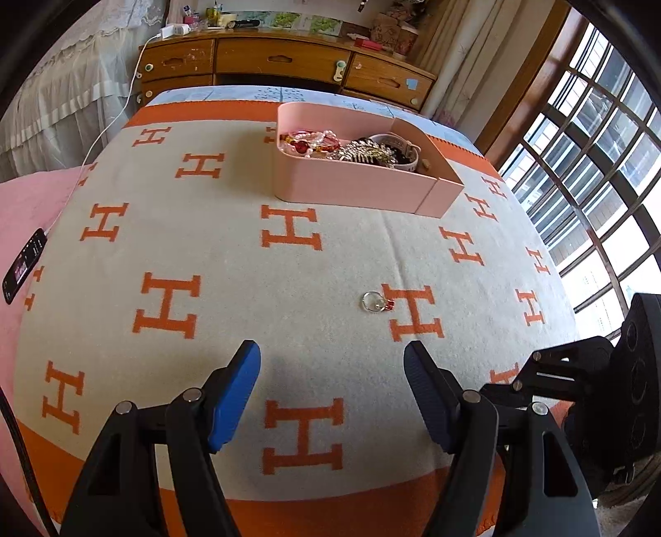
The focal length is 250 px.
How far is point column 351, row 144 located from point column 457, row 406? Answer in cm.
24.4cm.
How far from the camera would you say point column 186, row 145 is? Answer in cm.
22.2cm.
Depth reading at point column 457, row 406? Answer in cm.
6.7cm.
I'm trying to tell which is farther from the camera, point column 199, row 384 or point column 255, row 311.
Point column 255, row 311.
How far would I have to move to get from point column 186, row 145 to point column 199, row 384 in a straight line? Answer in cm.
24.8cm.
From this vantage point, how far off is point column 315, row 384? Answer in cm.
14.0cm.
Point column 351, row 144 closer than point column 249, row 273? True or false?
False.
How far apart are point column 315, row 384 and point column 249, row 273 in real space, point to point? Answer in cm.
8.4cm.
